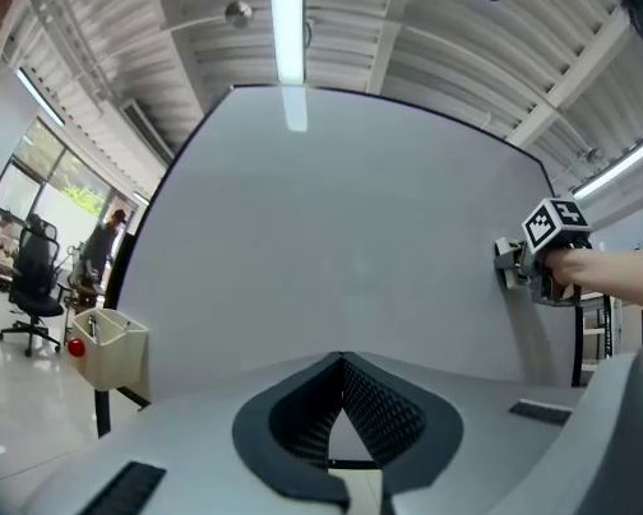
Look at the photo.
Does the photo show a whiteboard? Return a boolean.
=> true
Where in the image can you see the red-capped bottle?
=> The camera can't see the red-capped bottle from here.
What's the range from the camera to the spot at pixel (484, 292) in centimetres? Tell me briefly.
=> I'd estimate 30.6 cm.
